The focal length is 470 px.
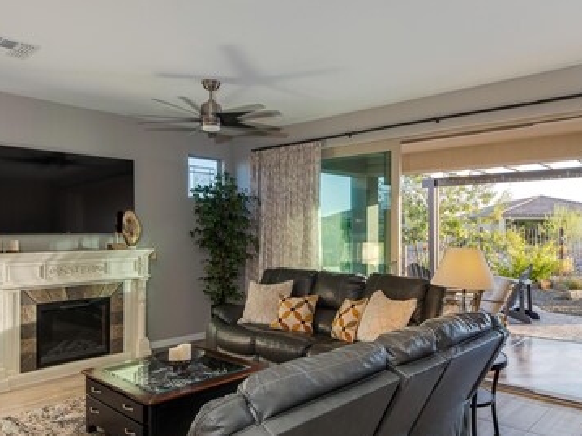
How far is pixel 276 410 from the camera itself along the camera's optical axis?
4.36 feet

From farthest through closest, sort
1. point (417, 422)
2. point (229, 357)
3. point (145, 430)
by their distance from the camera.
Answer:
point (229, 357) → point (145, 430) → point (417, 422)

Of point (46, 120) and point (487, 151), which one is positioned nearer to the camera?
point (46, 120)

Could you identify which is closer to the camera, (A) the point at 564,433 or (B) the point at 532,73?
(A) the point at 564,433

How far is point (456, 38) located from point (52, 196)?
13.3 feet

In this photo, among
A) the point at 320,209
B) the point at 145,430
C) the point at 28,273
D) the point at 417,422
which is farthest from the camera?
the point at 320,209

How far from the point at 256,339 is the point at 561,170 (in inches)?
199

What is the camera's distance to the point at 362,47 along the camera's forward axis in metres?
3.47

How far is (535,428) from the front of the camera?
328cm

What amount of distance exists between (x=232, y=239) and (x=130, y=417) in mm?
3150

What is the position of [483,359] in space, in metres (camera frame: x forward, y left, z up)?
(2.36, -1.00, -0.73)

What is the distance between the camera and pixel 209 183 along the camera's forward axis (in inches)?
246

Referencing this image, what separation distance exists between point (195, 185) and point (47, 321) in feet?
7.94

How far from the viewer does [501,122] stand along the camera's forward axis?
412 cm

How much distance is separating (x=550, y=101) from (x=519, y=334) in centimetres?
350

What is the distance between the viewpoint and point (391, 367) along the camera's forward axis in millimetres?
1771

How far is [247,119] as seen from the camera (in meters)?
3.90

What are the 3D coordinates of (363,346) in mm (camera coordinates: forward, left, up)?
(1782, -283, -494)

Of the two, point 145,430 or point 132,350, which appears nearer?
point 145,430

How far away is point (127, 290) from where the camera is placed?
5193mm

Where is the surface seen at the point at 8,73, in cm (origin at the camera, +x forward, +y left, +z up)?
(410, 237, 121)

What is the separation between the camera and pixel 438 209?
7879 mm

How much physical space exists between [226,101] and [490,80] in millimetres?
2511
